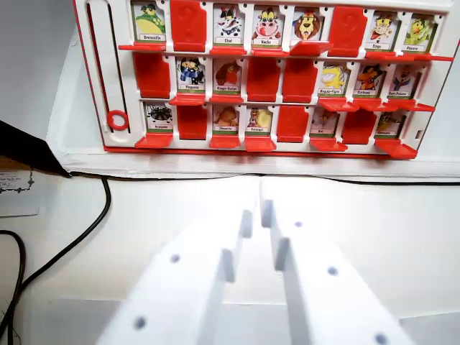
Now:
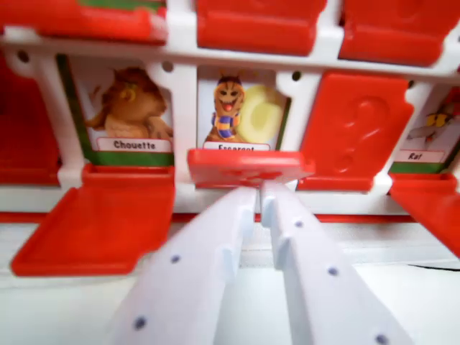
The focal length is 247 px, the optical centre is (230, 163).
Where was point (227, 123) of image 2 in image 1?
[254, 120]
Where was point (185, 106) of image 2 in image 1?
[242, 114]
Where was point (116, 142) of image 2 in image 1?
[220, 127]
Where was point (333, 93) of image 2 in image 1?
[283, 110]
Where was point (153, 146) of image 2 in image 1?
[231, 128]
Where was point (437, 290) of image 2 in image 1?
[346, 192]
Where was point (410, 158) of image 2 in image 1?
[318, 132]
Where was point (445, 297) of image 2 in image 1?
[350, 196]
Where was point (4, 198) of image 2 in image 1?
[187, 143]
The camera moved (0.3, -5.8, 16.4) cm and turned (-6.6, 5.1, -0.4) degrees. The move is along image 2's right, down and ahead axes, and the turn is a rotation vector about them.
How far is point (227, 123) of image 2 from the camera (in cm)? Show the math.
Match in image 1: (254, 120)
Lens distortion: small
Corrected for the turn = (254, 120) rotated by (6.6, -5.1, 0.4) degrees = (233, 90)
Parallax in y = 90 - 123 = -33 px
Pixels from centre = 90 - 163 = -73 px
Depth = (focal length · move down - pixels from centre · move ahead) / parallax = (247 · (-5.8) - (-73) · 16.4) / (-33) = (-1432.6 - (-1197.2)) / (-33) = -235.4 / (-33) = 7.1 cm
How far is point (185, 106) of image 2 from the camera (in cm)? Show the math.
Match in image 1: (242, 114)
Lens distortion: small
Corrected for the turn = (242, 114) rotated by (6.6, -5.1, 0.4) degrees = (220, 84)
Parallax in x = 220 - 185 = 35 px
Pixels from centre = 220 - 230 = -10 px
Depth = (focal length · move right - pixels from centre · move ahead) / parallax = (247 · 0.3 - (-10) · 16.4) / 35 = (74.1 - (-164)) / 35 = 238.1 / 35 = 6.8 cm
